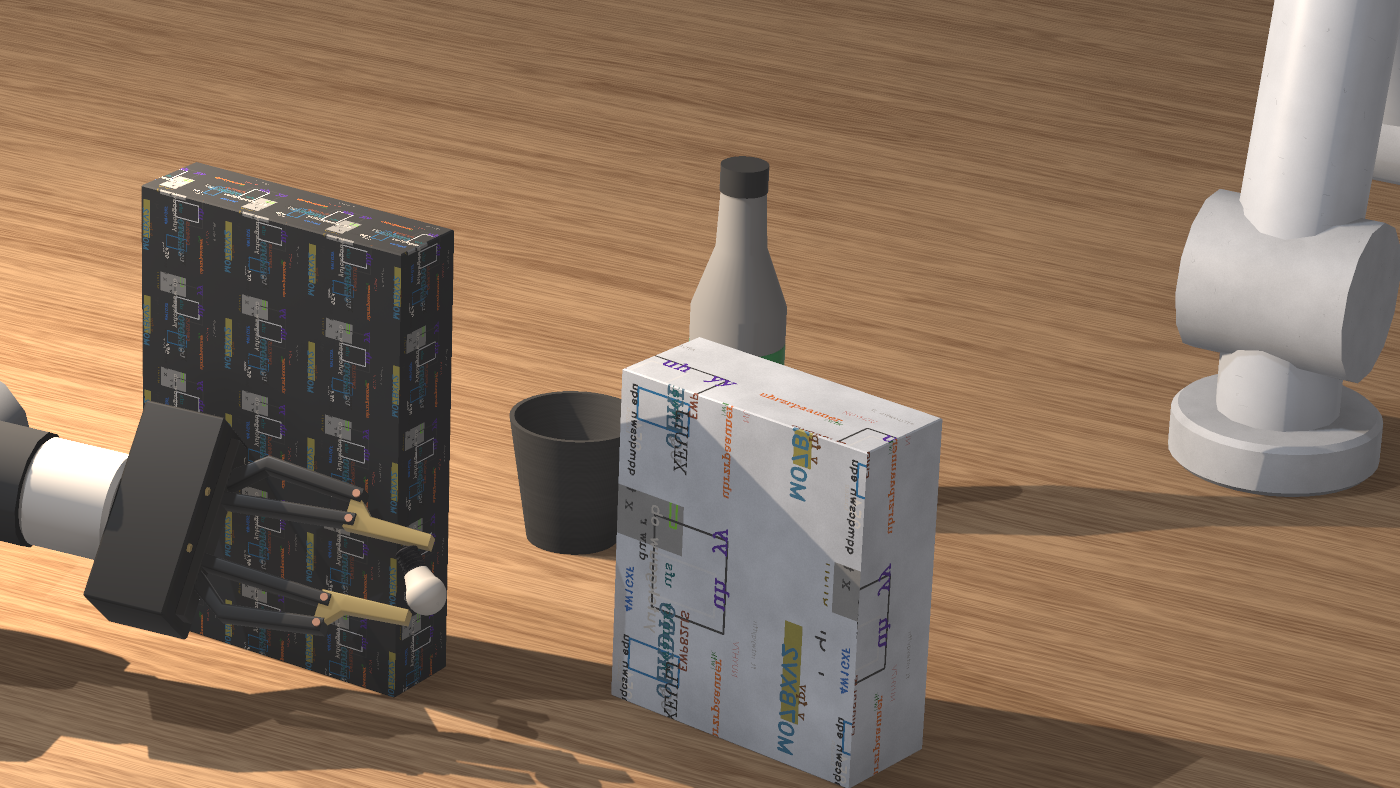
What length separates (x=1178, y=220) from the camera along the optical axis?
3.513 metres

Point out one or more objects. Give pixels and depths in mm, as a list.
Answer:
- bulb (420, 583): 2640 mm
- box (313, 391): 2681 mm

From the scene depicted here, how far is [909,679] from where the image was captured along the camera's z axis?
265.3 cm

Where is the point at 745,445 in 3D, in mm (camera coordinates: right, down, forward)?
(25, 28, 2613)

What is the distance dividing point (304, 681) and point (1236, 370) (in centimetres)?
68.0

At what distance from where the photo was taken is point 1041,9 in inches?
156.74

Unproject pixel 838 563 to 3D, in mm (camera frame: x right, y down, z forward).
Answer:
(76, 93, 2593)

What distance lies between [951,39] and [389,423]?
1.332 m

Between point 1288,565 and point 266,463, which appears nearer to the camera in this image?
point 266,463

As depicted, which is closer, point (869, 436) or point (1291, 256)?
point (869, 436)

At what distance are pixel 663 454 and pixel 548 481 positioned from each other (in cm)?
24.8

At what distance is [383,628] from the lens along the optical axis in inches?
106.60

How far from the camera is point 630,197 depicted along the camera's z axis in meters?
3.515

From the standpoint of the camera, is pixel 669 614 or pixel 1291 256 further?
pixel 1291 256

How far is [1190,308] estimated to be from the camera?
3.036m

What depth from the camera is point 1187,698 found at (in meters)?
2.759

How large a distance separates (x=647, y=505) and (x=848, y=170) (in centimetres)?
95.5

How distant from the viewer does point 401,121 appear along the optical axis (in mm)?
3654
